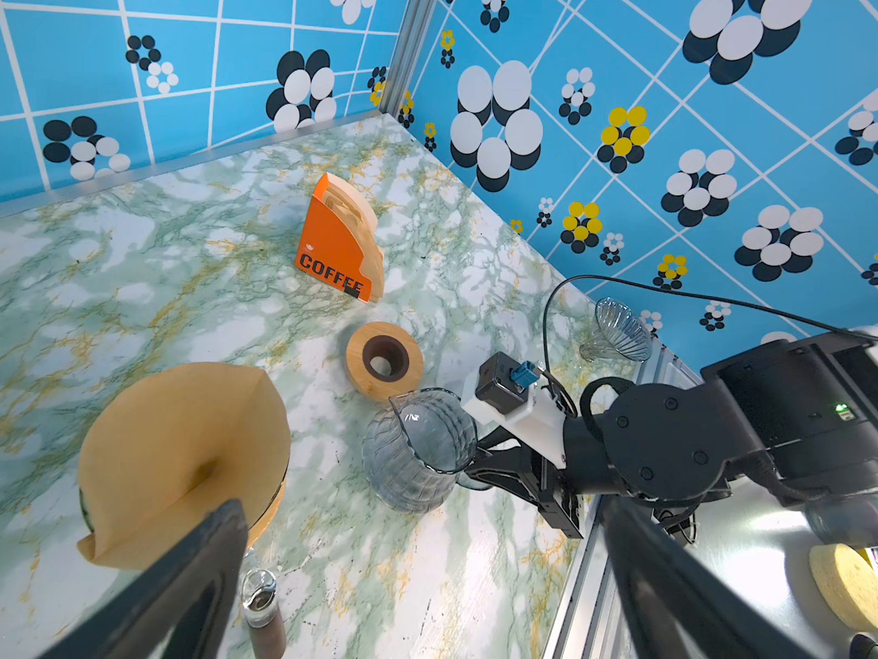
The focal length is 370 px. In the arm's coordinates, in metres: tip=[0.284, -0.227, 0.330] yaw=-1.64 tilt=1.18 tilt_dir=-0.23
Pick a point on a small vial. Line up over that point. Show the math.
Small vial: pixel (264, 610)
Where the gripper would land: (286, 594)
Error right in the picture ≈ -0.021 m
Error up in the picture ≈ -0.012 m
Picture right, in the arm's axes = (cos(yaw), sin(yaw)) = (cos(-1.64), sin(-1.64)) = (-0.069, -0.998)
Picture up, in the arm's axes = (-sin(yaw), cos(yaw)) = (0.998, -0.069)
Move = error right * picture right + error up * picture up = -0.021 * (-0.069, -0.998) + (-0.012) * (0.998, -0.069) = (-0.011, 0.022) m
New position = tip + move = (0.284, -0.227) + (-0.011, 0.022) = (0.273, -0.205) m
Length of the move = sqrt((-0.011)^2 + 0.022^2) = 0.025 m
Lined up already (within 0.02 m)? 0.025 >= 0.02, so no
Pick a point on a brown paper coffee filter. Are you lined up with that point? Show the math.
Brown paper coffee filter: pixel (182, 456)
Where the gripper would land: (286, 594)
Error right in the picture ≈ -0.090 m
Error up in the picture ≈ 0.057 m
Picture right, in the arm's axes = (cos(yaw), sin(yaw)) = (cos(-1.64), sin(-1.64)) = (-0.069, -0.998)
Picture up, in the arm's axes = (-sin(yaw), cos(yaw)) = (0.998, -0.069)
Move = error right * picture right + error up * picture up = -0.090 * (-0.069, -0.998) + 0.057 * (0.998, -0.069) = (0.063, 0.086) m
New position = tip + move = (0.284, -0.227) + (0.063, 0.086) = (0.347, -0.141) m
Length of the move = sqrt(0.063^2 + 0.086^2) = 0.107 m
Lined up (within 0.02 m)? 0.107 >= 0.02, so no
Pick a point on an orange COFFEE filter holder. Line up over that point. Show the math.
Orange COFFEE filter holder: pixel (330, 239)
Where the gripper would land: (286, 594)
Error right in the picture ≈ -0.028 m (as if seen from straight overhead; perspective puts the point's pixel right of the landing spot)
Error up in the picture ≈ 0.329 m
Picture right, in the arm's axes = (cos(yaw), sin(yaw)) = (cos(-1.64), sin(-1.64)) = (-0.069, -0.998)
Picture up, in the arm's axes = (-sin(yaw), cos(yaw)) = (0.998, -0.069)
Move = error right * picture right + error up * picture up = -0.028 * (-0.069, -0.998) + 0.329 * (0.998, -0.069) = (0.330, 0.005) m
New position = tip + move = (0.284, -0.227) + (0.330, 0.005) = (0.614, -0.222) m
Length of the move = sqrt(0.330^2 + 0.005^2) = 0.330 m
Lined up already (within 0.02 m)? 0.330 >= 0.02, so no
